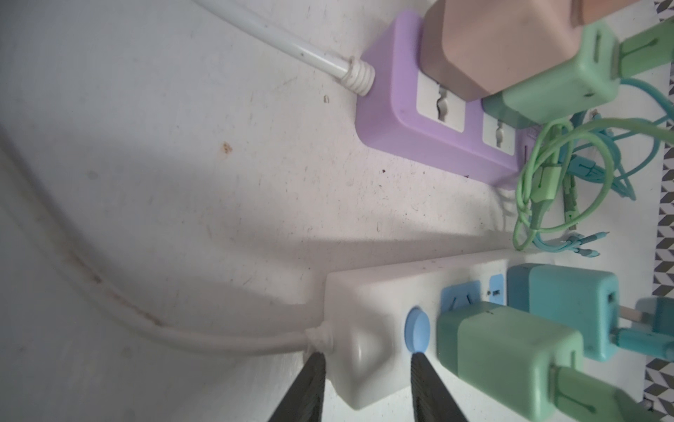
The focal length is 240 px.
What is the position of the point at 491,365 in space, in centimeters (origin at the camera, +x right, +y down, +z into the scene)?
(5.2, 5.1, 9.7)

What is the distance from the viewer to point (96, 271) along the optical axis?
78 mm

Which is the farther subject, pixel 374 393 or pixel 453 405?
pixel 374 393

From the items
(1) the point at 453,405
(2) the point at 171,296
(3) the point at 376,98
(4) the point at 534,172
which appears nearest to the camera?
(1) the point at 453,405

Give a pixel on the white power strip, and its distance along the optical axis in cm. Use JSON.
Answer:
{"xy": [364, 303], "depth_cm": 9.7}

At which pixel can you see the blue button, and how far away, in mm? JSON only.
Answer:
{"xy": [418, 331], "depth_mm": 108}

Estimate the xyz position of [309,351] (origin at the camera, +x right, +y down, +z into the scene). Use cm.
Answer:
(-2.5, 5.2, 11.1)

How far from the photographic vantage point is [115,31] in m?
0.079

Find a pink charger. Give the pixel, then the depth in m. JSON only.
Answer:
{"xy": [484, 48], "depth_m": 0.088}

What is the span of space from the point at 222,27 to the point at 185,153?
0.164ft

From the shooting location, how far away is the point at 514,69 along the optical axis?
0.096 meters

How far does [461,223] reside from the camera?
0.172 m

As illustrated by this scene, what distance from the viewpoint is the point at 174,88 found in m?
0.087

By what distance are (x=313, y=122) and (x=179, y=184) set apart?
6.2 centimetres

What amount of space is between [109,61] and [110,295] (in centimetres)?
7.3

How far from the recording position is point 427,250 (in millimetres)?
154

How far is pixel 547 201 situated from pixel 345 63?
0.148m

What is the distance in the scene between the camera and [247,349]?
10.2 cm

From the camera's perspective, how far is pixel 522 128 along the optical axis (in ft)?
0.474
